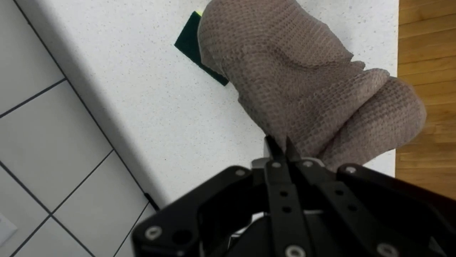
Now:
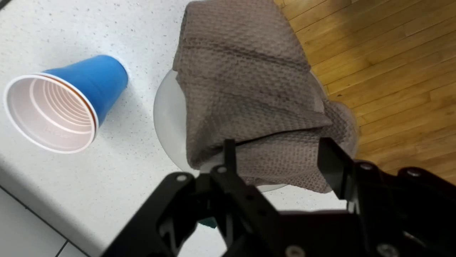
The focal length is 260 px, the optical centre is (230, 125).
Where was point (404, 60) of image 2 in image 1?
out of view
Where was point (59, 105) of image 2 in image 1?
out of view
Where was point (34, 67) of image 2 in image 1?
out of view
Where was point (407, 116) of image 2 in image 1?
[440, 90]
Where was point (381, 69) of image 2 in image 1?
[431, 27]
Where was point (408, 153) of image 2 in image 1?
[426, 131]
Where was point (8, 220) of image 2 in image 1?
[8, 26]
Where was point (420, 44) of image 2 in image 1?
out of view
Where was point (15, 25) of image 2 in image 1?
out of view
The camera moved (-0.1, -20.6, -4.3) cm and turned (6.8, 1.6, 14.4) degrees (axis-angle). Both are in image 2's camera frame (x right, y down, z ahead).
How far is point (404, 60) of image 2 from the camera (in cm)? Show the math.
Match in image 1: out of view, so can't triangulate
Estimated depth ≈ 115.0 cm
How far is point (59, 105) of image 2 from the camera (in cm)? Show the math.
Match in image 1: out of view, so can't triangulate
Estimated depth ≈ 31.6 cm
